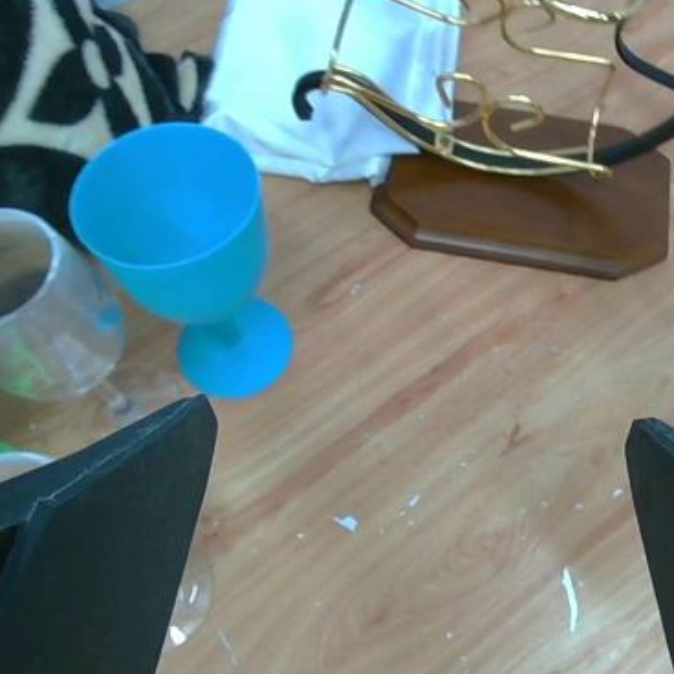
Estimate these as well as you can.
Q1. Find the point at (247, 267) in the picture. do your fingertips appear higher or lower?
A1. In the picture, the fingertips appear lower than the point at (247, 267).

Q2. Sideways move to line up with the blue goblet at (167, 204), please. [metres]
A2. It's 0.137 metres left.

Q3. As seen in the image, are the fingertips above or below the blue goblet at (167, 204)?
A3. In the image, the fingertips are below the blue goblet at (167, 204).

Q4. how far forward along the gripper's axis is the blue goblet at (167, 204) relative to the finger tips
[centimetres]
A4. Approx. 20.9 centimetres.

